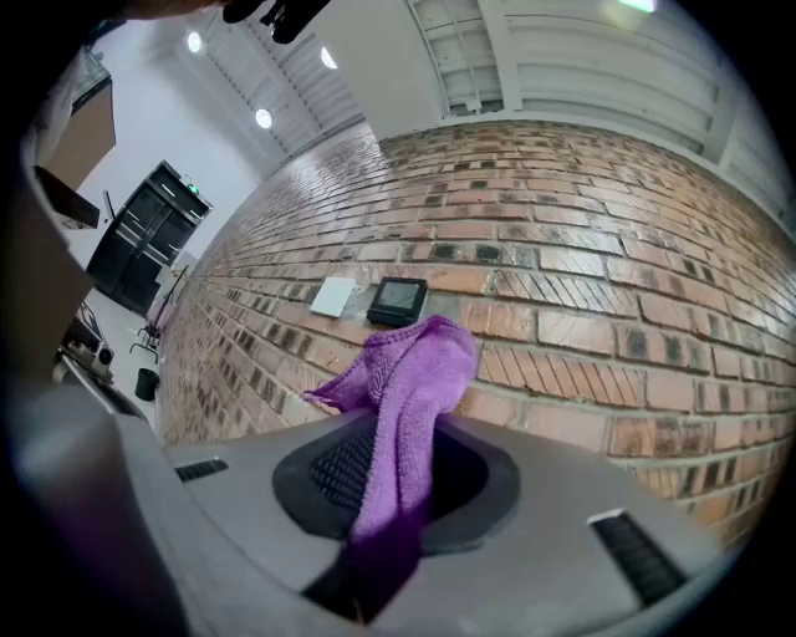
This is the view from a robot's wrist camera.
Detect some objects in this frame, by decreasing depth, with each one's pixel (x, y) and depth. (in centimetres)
white wall plate: [331, 300]; 38.6 cm
black wall control panel: [398, 301]; 30.9 cm

